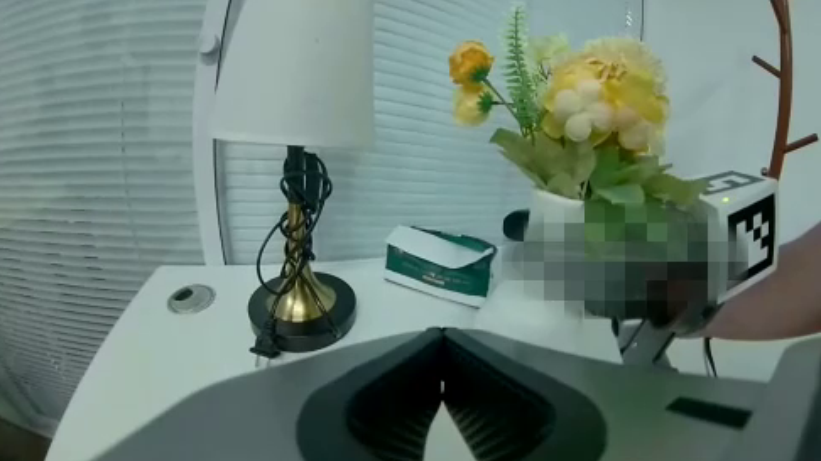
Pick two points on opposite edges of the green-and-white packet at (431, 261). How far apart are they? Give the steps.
Actual size ≈ 15.1 cm
Edge pixels: (385, 250), (490, 276)
Apparent size = √((490 − 385)² + (276 − 250)²) = 108 px
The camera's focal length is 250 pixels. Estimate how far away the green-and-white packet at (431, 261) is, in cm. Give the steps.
Distance = focal length × actual size / apparent size = 250 × 15.1 / 108 = 35.0 cm
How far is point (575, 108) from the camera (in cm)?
14.4
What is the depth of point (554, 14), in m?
0.49
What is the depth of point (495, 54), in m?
0.46
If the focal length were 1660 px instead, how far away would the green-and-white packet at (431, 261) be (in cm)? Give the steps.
Distance = focal length × actual size / apparent size = 1660 × 15.1 / 108 = 232.1 cm
